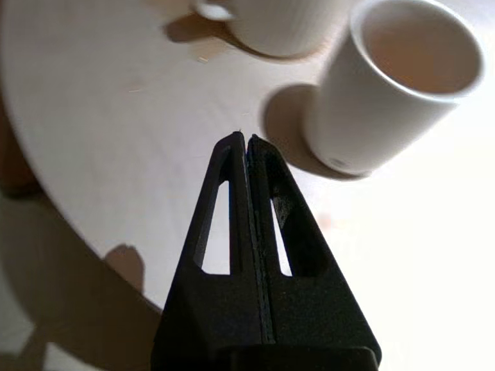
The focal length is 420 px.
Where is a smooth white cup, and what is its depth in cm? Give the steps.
Position in the image: (405, 70)
Opposite edges: (356, 174), (436, 1)
Apparent size = √((436 − 356)² + (174 − 1)²) = 191 px
Real size ≈ 11.6 cm
Depth = focal length × real size ÷ apparent size = 420 × 11.6 ÷ 191 = 25.5 cm
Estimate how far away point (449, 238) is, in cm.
29.4
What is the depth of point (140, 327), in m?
0.972
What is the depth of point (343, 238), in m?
0.282
